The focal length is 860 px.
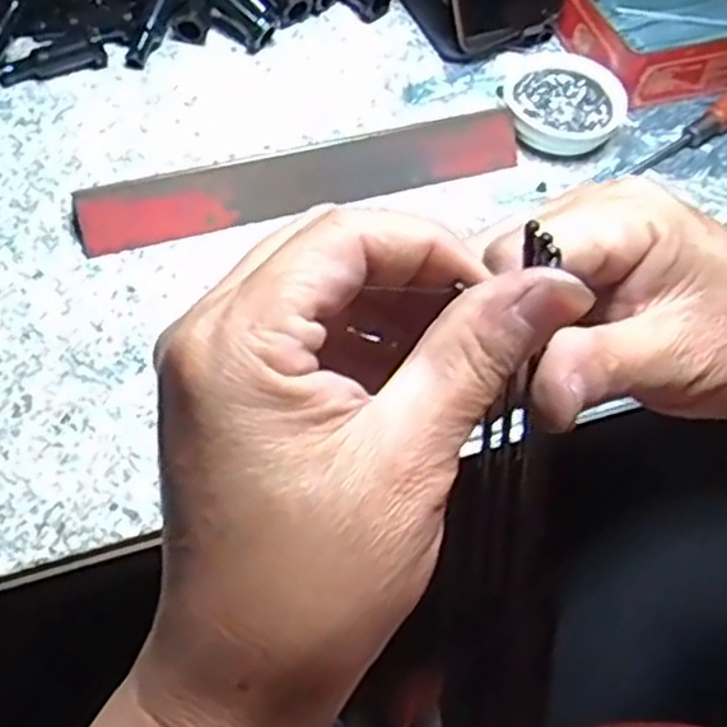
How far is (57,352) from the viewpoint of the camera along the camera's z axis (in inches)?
17.11

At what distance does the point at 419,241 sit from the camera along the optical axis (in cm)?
18.5

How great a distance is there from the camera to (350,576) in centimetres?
16.9

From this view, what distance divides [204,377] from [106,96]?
0.425m

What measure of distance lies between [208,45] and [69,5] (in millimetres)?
96

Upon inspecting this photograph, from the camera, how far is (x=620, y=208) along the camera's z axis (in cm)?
23.2

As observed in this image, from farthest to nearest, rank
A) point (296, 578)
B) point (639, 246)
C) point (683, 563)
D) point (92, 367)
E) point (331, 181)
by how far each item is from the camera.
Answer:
point (683, 563) > point (331, 181) > point (92, 367) > point (639, 246) > point (296, 578)

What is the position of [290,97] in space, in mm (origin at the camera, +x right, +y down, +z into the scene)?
(-47, -172, 537)

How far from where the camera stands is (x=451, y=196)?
0.507m

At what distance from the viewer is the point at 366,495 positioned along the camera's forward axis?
0.564 ft

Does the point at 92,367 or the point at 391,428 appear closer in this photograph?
the point at 391,428

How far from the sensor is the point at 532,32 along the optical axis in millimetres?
564

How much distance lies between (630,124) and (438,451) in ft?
1.420

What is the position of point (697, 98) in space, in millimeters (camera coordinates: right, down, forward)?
(219, -174, 559)

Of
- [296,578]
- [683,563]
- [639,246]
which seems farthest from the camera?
[683,563]

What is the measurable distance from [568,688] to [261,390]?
0.575 metres

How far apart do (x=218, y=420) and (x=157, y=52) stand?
0.458 m

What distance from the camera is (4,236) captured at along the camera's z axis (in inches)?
18.40

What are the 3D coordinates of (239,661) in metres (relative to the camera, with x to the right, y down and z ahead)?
(-0.024, 0.057, 0.171)

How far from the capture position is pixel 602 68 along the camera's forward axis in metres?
0.530

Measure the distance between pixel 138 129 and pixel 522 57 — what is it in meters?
0.259

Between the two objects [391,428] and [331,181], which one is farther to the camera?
[331,181]

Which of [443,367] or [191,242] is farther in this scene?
[191,242]
